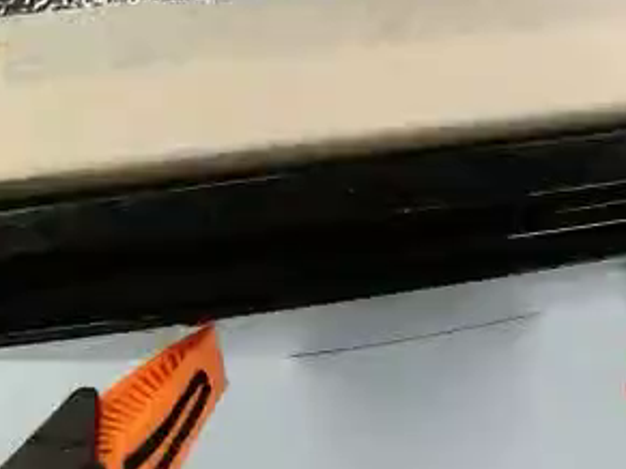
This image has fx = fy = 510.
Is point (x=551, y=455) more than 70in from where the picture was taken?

No.

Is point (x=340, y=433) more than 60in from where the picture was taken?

No.

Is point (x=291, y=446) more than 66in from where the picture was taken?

No.

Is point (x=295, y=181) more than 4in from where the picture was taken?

Yes.

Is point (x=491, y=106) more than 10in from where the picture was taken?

No.

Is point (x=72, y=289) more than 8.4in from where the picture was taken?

No.

